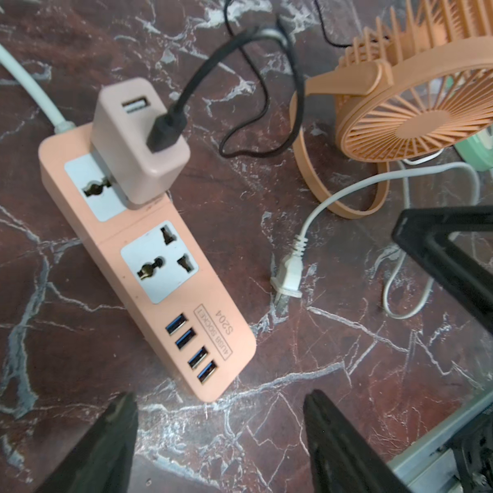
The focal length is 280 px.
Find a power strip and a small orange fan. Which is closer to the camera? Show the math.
Power strip: at (142, 247), depth ≈ 15.2 cm
Small orange fan: at (424, 83), depth ≈ 18.9 cm
Depths: 15.2 < 18.9
Closer to the camera: power strip
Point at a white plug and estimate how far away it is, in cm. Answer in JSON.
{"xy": [287, 278], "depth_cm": 20.3}
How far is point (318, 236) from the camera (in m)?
0.264
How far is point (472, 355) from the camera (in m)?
0.357
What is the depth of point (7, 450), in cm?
13.4
